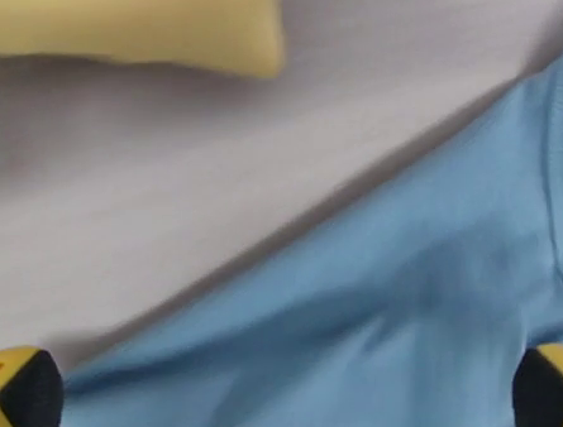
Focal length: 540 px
the spot at x=172, y=369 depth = 15.2 centimeters
the spot at x=200, y=129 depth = 13.8 centimeters
the spot at x=381, y=296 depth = 16.5 centimeters
the spot at x=325, y=345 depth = 16.3 centimeters
